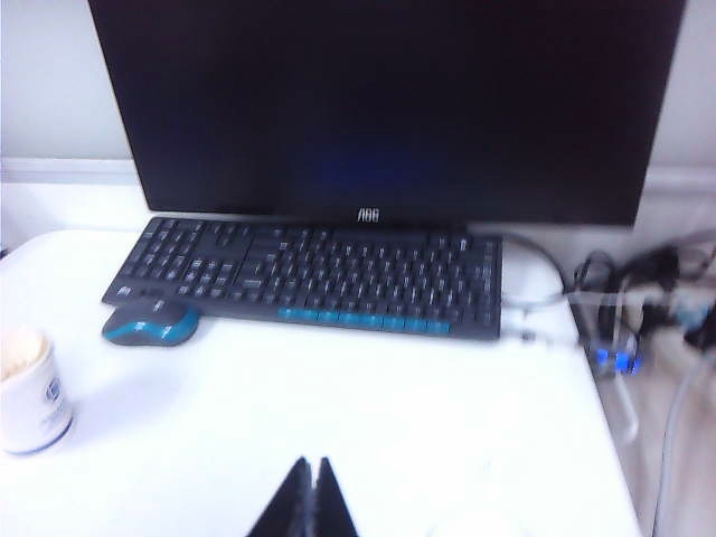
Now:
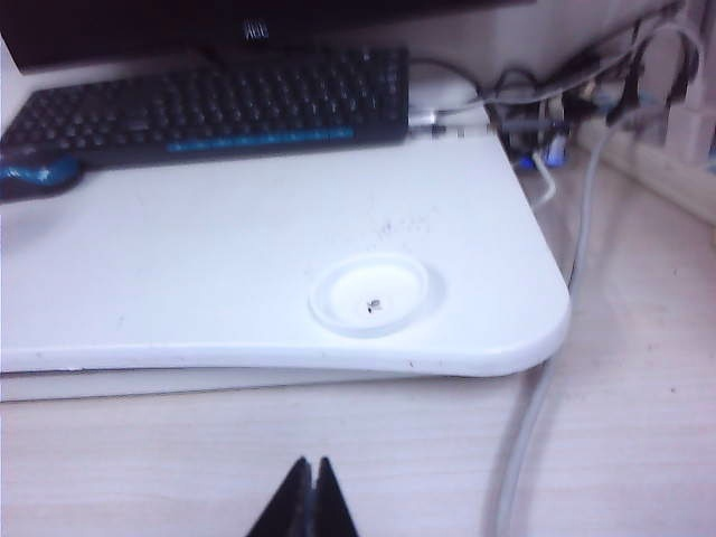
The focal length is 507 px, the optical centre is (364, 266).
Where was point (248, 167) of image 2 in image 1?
[349, 344]
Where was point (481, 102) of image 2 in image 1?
[566, 301]
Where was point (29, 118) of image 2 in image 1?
[150, 250]
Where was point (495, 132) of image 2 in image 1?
[582, 351]
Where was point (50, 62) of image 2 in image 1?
[177, 203]
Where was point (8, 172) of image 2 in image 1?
[136, 326]
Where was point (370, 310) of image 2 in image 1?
out of view
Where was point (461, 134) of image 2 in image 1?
[550, 345]
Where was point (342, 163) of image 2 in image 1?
[437, 359]
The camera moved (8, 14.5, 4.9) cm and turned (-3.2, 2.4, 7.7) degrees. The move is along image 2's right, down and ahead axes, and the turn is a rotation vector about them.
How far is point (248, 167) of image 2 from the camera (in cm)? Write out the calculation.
Match in image 1: (349, 344)
Lens distortion: small
Corrected for the turn = (349, 344) rotated by (3.2, -2.4, -7.7) degrees = (337, 318)
Shift in y = 318 − 167 = 151 px
Pixels from centre = 318 − 266 = 52 px
Depth = (focal length × move down − pixels from centre × move ahead) ÷ shift = (507 × 14.5 − 52 × 4.9) ÷ 151 = (7351.5 − 254.8) ÷ 151 = 7096.7 ÷ 151 = 47.0 cm
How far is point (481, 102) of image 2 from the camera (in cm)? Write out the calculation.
Match in image 1: (566, 301)
Lens distortion: small
Corrected for the turn = (566, 301) rotated by (3.2, -2.4, -7.7) degrees = (543, 247)
Shift in y = 247 − 102 = 145 px
Pixels from centre = 247 − 266 = -19 px
Depth = (focal length × move down − pixels from centre × move ahead) ÷ shift = (507 × 14.5 − (-19) × 4.9) ÷ 145 = (7351.5 − (-93.1)) ÷ 145 = 7444.6 ÷ 145 = 51.3 cm
